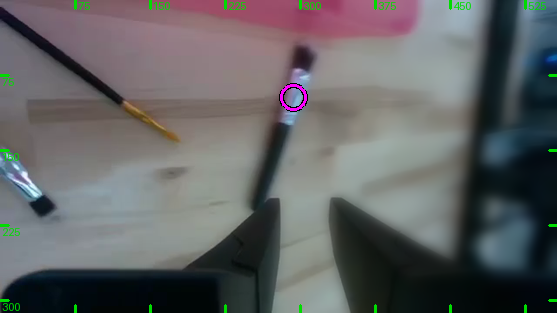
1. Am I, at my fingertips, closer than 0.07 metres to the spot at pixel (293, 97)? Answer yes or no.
no
